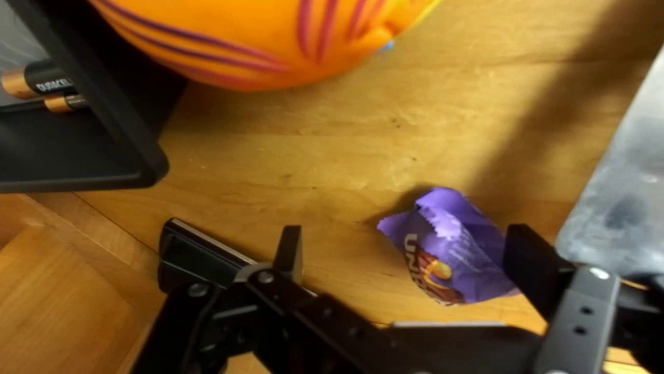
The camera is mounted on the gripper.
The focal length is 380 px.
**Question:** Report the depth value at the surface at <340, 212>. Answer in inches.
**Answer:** 7.7 inches.

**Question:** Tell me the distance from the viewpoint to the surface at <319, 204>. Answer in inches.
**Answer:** 7.7 inches.

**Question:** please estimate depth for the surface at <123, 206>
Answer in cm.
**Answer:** It's roughly 25.4 centimetres from the lens.

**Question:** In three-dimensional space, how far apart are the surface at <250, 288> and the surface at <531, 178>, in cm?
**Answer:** Around 11.0 centimetres.

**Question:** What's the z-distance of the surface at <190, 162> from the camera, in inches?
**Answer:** The depth is 7.8 inches.

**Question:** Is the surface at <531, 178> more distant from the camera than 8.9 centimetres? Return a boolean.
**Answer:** True

